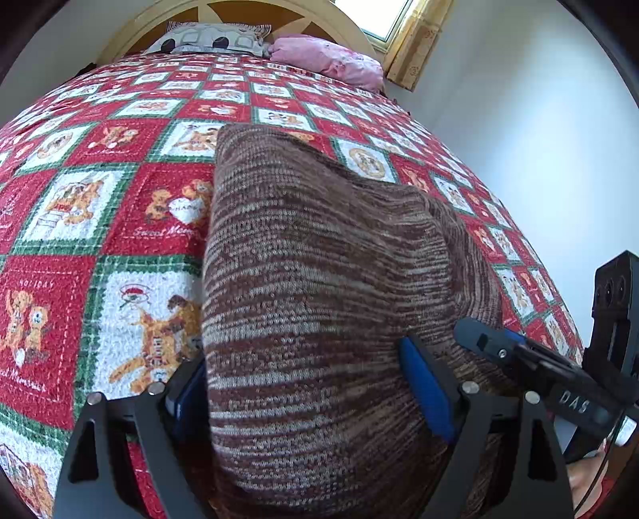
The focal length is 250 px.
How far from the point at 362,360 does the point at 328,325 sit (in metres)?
0.021

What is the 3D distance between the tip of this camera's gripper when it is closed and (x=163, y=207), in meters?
0.127

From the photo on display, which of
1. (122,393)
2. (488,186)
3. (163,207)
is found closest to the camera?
(122,393)

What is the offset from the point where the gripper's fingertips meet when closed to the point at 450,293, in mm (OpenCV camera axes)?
(87, -21, 6)

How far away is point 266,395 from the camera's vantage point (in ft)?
0.211

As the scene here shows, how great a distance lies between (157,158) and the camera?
16.4 centimetres

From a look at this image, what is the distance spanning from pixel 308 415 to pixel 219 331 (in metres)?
0.039

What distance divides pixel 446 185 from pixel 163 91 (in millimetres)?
532

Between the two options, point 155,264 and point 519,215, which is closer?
point 155,264

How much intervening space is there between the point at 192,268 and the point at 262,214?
0.059m

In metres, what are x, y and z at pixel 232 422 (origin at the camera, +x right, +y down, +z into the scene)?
(-0.024, 0.045, 0.061)

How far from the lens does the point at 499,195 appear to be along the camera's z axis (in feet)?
3.943

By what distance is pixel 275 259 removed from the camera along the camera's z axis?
8.4 cm

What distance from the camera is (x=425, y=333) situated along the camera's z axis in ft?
0.403

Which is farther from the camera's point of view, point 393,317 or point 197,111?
point 197,111

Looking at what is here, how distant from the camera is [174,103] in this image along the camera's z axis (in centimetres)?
24.1

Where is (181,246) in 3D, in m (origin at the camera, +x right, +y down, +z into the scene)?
(-0.075, -0.015, 0.127)

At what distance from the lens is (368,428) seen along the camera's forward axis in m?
0.074

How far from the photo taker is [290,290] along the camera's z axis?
0.080 metres

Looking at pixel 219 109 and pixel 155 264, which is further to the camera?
pixel 219 109

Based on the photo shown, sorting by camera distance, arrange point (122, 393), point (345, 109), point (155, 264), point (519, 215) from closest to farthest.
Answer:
point (122, 393) < point (155, 264) < point (345, 109) < point (519, 215)

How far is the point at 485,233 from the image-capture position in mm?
321

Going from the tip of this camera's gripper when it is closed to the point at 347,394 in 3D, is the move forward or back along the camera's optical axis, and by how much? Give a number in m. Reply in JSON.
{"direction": "back", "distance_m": 0.056}

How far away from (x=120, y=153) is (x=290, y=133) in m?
0.194

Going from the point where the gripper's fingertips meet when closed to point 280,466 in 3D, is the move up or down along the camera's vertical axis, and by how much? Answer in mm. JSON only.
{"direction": "down", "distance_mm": 23}

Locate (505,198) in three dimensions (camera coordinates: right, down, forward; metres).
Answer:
(1.251, -0.478, 1.167)

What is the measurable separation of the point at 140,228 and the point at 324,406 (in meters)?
0.141
